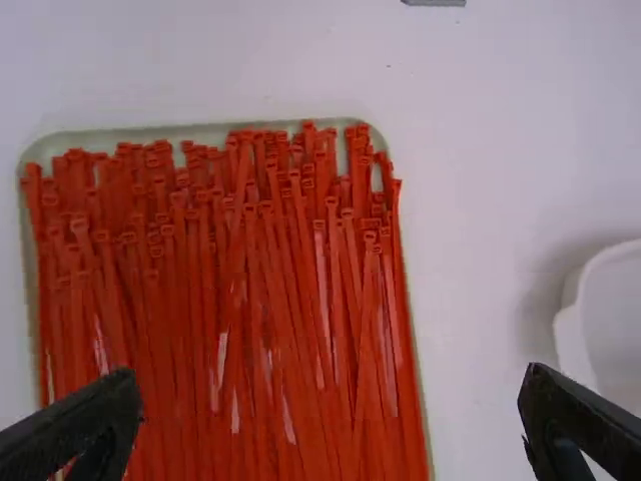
Where should a text box go to avoid covering the white dish at (613, 322), left or right?
left
Relative to the tray at (130, 132), is steering to the right a move away from or toward it?
away from
